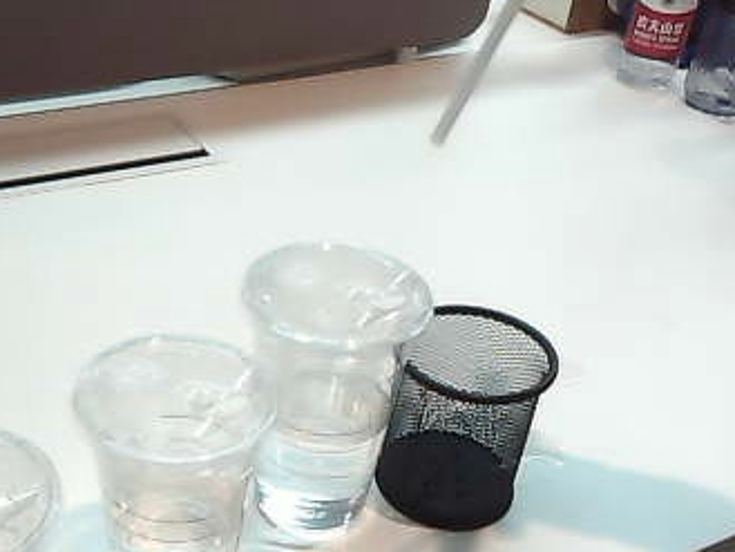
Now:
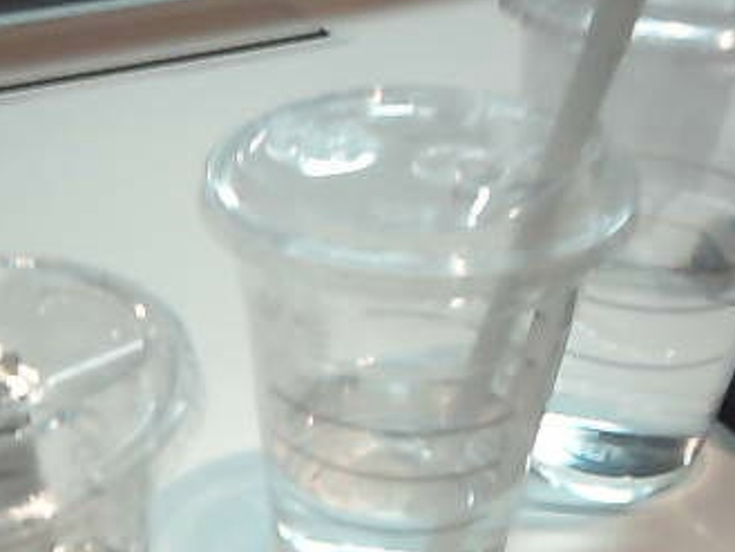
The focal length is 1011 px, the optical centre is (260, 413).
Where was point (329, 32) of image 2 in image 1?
[208, 151]
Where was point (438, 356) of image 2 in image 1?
[178, 487]
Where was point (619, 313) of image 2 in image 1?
[297, 449]
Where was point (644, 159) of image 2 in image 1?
[300, 382]
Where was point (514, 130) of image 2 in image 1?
[232, 368]
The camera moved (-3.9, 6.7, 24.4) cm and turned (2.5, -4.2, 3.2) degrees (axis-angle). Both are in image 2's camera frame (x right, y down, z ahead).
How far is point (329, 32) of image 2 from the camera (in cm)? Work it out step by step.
In image 1: (208, 151)
Lens distortion: small
Without the rotation = (208, 151) rotated by (-2.5, 4.2, -3.2) degrees = (269, 199)
Parallax in y = 199 − 32 = 167 px
Pixels from centre = 199 − 413 = -214 px
Depth = (focal length × move down − pixels from centre × move ahead) ÷ parallax = (1011 × 6.7 − (-214) × 24.4) ÷ 167 = (6773.7 − (-5221.6)) ÷ 167 = 11995.3 ÷ 167 = 71.8 cm
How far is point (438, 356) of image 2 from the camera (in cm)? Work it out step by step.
In image 1: (178, 487)
Lens distortion: small
Without the rotation = (178, 487) rotated by (-2.5, 4.2, -3.2) degrees = (258, 534)
Parallax in x = 258 − 438 = -180 px
Pixels from centre = 258 − 260 = -2 px
Depth = (focal length × move right − pixels from centre × move ahead) ÷ parallax = (1011 × (-3.9) − (-2) × 24.4) ÷ (-180) = (-3942.9 − (-48.8)) ÷ (-180) = -3894.1 ÷ (-180) = 21.6 cm
